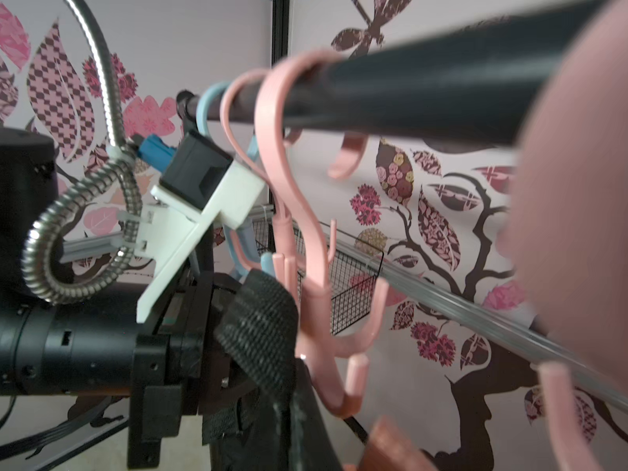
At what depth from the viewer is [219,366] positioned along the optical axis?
0.520 ft

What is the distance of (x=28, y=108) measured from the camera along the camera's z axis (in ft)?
1.289

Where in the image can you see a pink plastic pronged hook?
(314, 309)

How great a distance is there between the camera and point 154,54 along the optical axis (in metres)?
0.491

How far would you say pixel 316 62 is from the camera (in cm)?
8.3

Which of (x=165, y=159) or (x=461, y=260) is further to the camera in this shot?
(x=461, y=260)

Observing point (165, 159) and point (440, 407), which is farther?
point (440, 407)

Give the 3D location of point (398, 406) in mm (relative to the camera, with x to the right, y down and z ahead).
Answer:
(191, 367, 646)

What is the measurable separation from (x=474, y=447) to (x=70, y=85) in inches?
38.08

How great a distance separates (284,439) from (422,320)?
556 millimetres

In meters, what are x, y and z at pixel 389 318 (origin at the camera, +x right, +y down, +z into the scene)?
(0.165, 0.171, 0.617)

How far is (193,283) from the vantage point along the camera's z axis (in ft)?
0.571

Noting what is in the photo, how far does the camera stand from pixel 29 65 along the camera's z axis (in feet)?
1.244

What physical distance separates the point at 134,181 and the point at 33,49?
50.4 centimetres

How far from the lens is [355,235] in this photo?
628 mm

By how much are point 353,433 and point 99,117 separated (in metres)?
0.867

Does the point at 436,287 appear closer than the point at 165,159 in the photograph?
No

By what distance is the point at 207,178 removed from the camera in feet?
0.441

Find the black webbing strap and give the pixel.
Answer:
(259,322)
